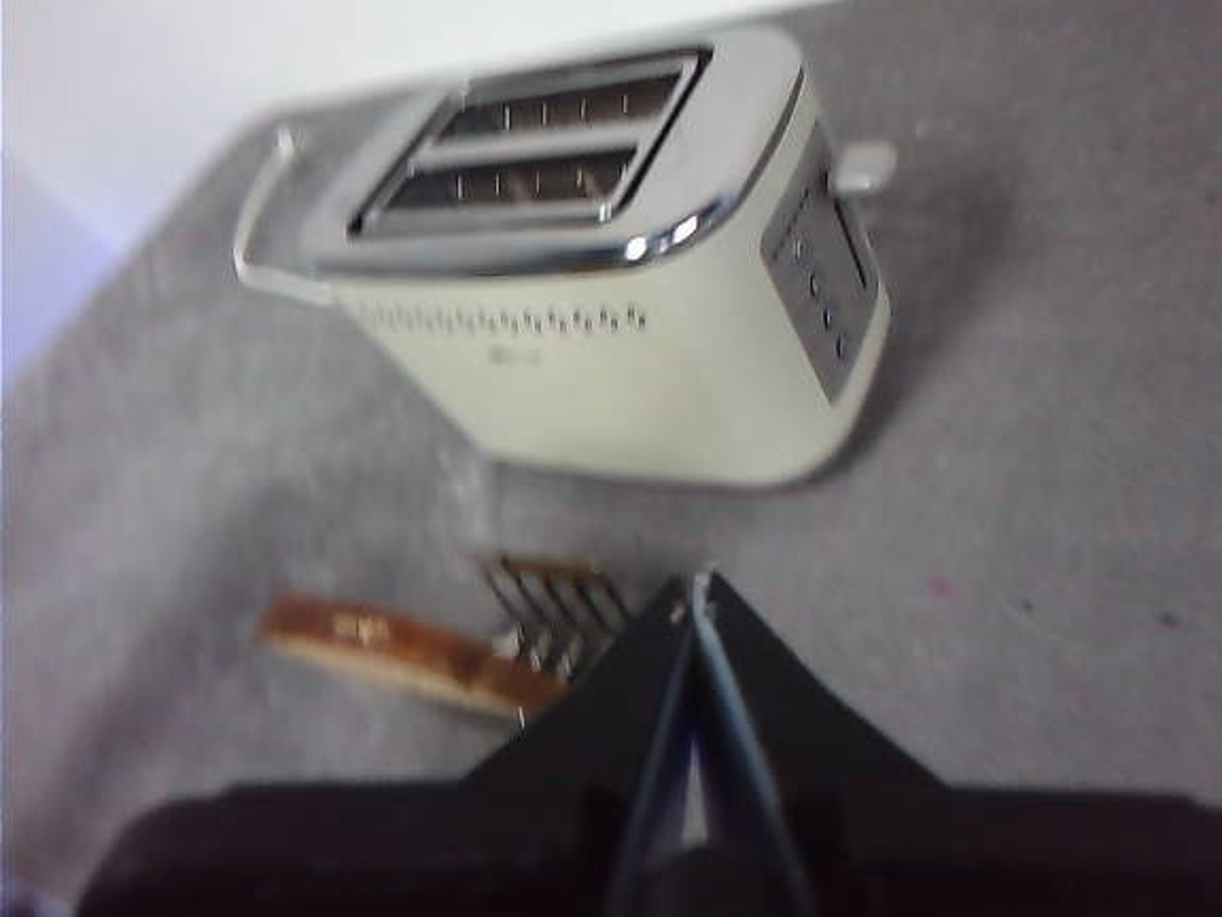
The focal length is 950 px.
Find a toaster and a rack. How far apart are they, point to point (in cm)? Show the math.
Toaster: pixel (616, 355), depth ~ 40.9 cm
Rack: pixel (556, 601), depth ~ 47.6 cm
Offset across the image ~ 12.4 cm
Depth offset = 47.6 - 40.9 = 6.7 cm
Total distance = sqrt(offset across the image**2 + depth offset**2) = sqrt(12.4**2 + 6.7**2) = 14.1 cm
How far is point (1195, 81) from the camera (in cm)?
55.8
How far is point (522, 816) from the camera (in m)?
0.056
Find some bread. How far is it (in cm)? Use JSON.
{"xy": [391, 646], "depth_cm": 33.7}
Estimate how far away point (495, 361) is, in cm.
45.3
